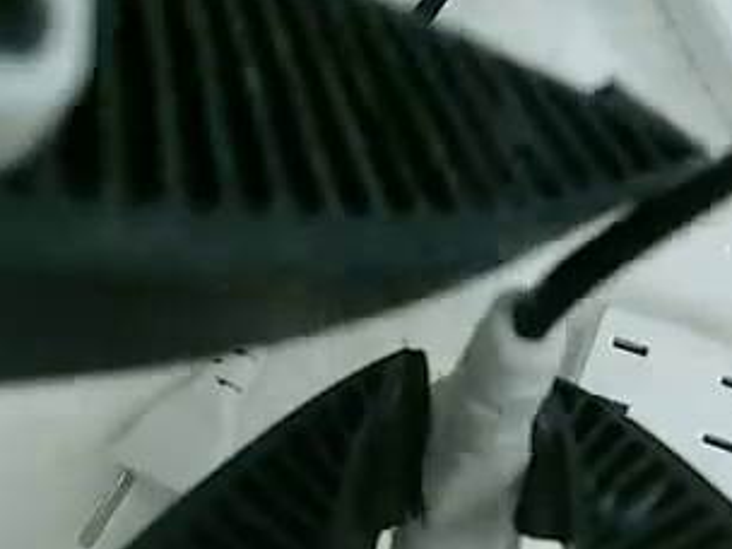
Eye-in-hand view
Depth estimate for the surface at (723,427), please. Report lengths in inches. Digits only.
8.8

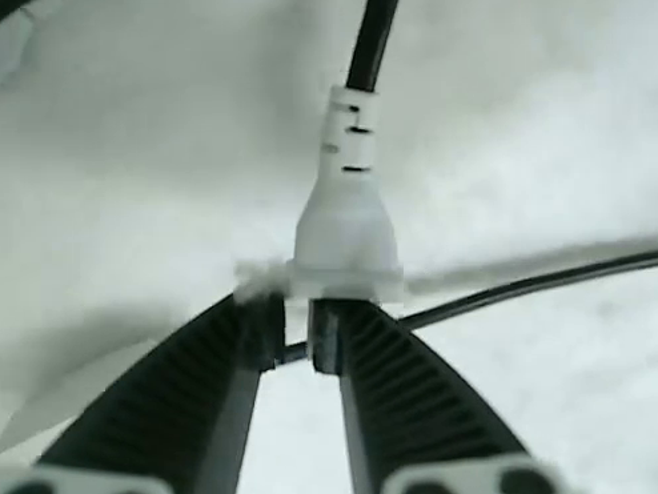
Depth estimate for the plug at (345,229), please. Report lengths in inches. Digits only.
4.8

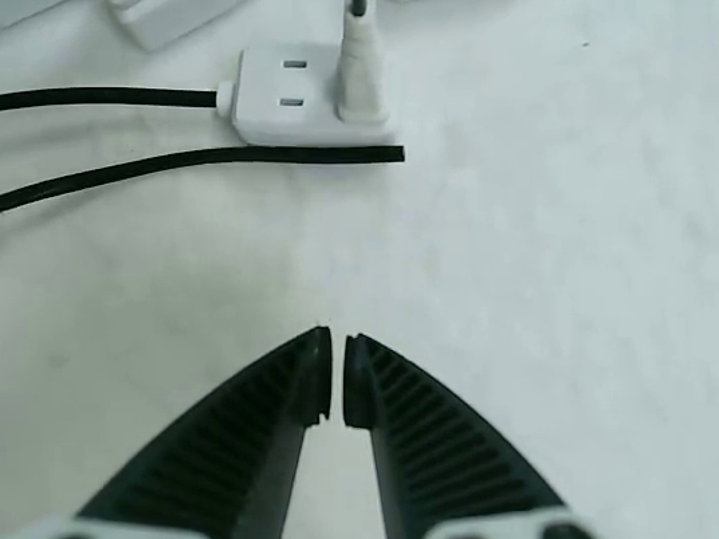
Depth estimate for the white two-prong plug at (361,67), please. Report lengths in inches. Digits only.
5.9

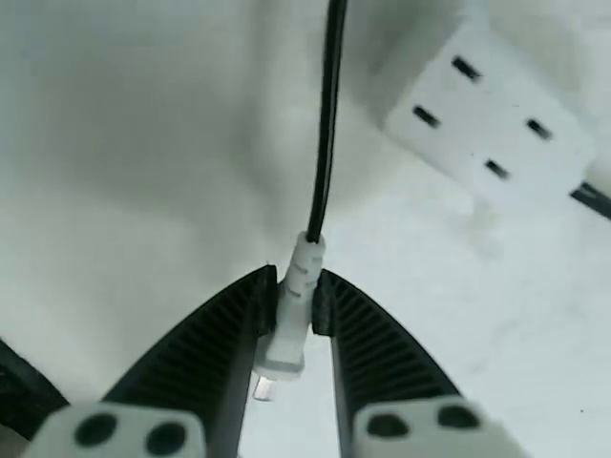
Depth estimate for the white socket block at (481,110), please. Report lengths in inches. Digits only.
3.9

